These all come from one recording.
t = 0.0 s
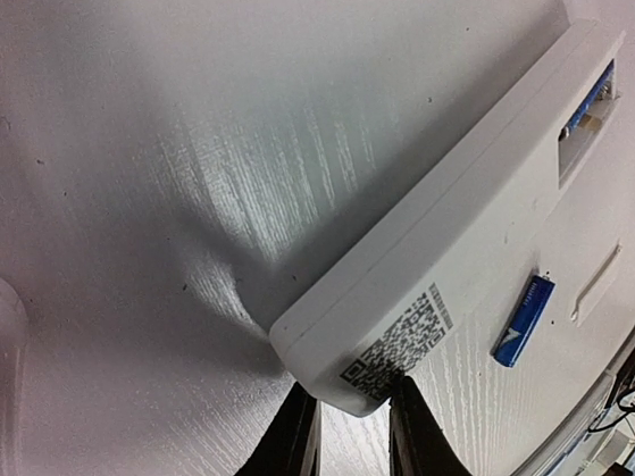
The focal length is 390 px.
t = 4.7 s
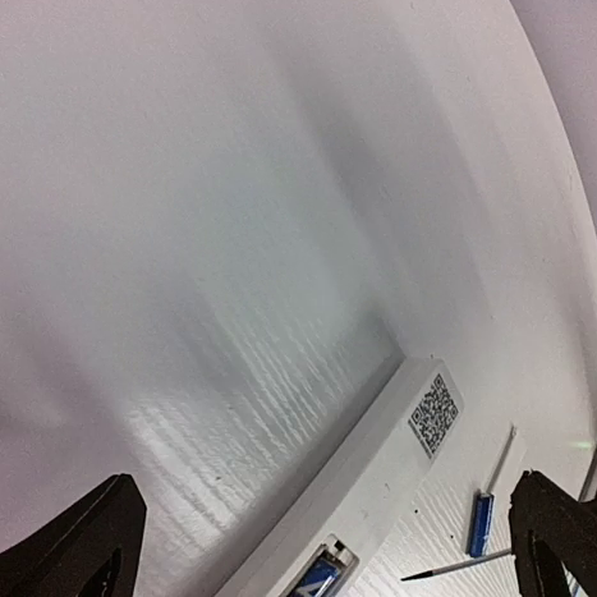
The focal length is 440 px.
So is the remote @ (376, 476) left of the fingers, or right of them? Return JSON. {"estimate": "right"}
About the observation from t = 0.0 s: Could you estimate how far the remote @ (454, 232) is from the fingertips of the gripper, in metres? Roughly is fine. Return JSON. {"estimate_m": 0.05}
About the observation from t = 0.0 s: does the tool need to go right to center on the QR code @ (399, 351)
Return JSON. {"estimate": true}
